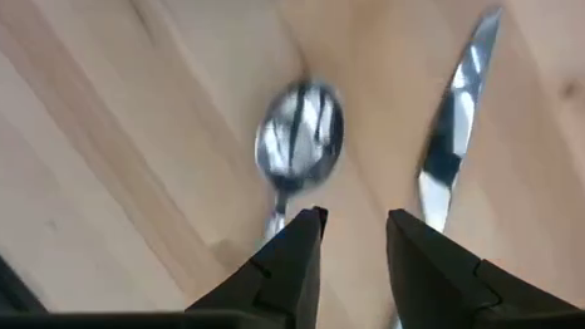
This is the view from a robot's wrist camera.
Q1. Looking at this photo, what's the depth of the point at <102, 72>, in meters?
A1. 0.192 m

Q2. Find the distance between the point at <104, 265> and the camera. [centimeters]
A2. 22.1 cm

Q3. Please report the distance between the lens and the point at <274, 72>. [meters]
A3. 0.185 m

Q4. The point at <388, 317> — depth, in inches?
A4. 8.5 in

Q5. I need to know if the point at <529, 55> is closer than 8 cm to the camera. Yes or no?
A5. no

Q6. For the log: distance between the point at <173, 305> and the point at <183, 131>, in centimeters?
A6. 9.7 cm

